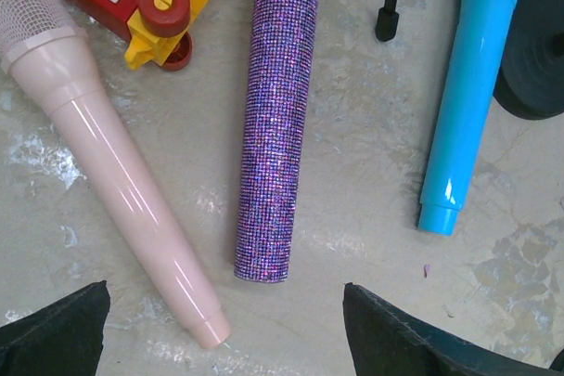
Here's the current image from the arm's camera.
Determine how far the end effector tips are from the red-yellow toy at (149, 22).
About 5.8 inches from the red-yellow toy at (149, 22).
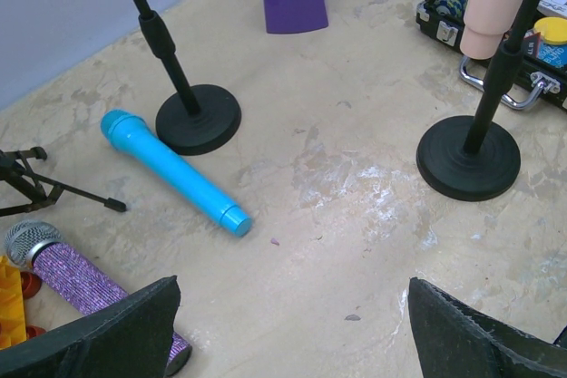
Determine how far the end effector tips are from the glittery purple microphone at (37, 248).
About 14.2 inches from the glittery purple microphone at (37, 248).
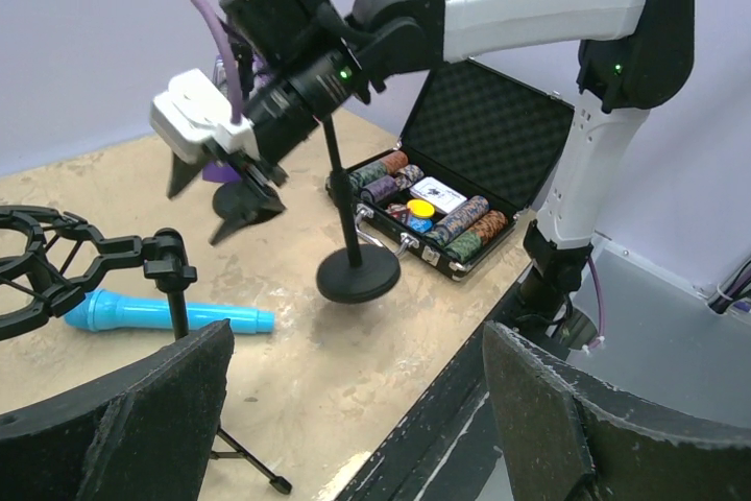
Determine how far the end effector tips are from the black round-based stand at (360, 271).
About 16.5 inches from the black round-based stand at (360, 271).
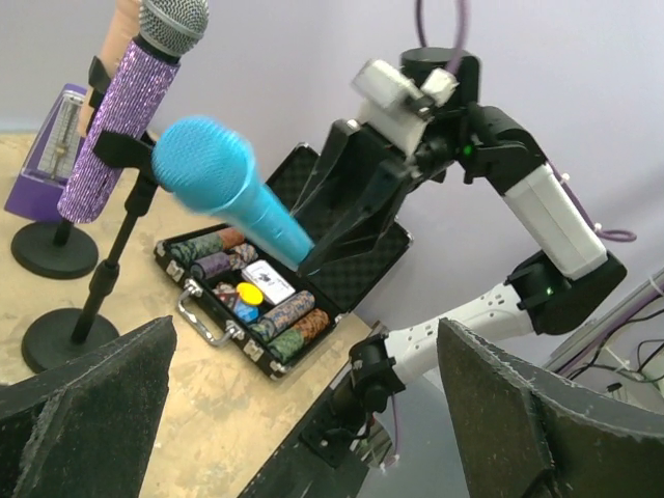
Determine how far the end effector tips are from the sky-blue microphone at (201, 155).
About 4.9 inches from the sky-blue microphone at (201, 155).
